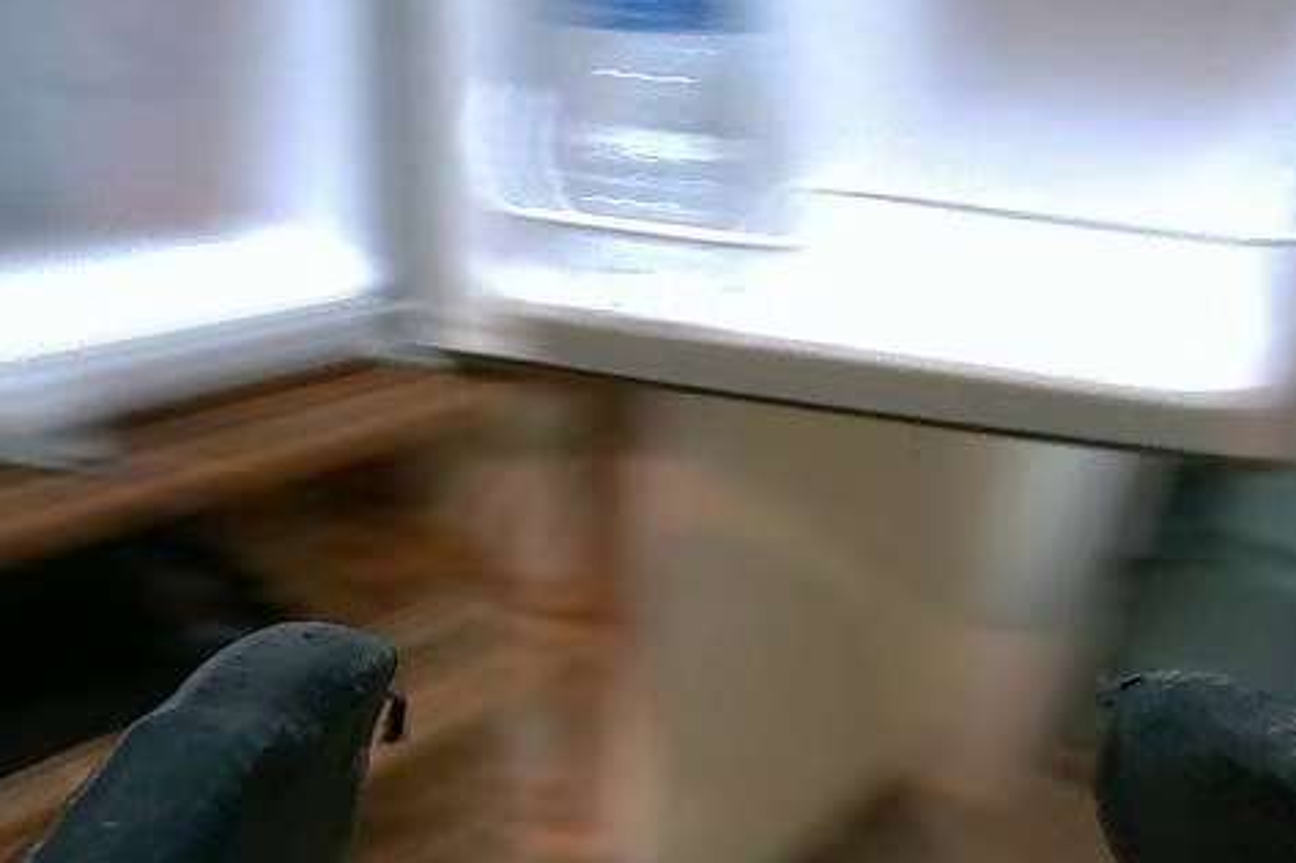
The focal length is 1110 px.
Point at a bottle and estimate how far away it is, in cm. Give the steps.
Pixel: (661, 69)
Opposite edges: (557, 92), (764, 81)
Size in pixels = sqrt((764 - 557)**2 + (92 - 81)**2) = 207 px
Physical size ~ 8.0 cm
Distance = focal length * physical size / size in pixels = 1110 * 8.0 / 207 = 42.9 cm
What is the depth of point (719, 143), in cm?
42.0
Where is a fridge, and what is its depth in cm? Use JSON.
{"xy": [1091, 245], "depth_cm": 44.5}
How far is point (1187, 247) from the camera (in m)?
0.437
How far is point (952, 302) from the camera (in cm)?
46.1
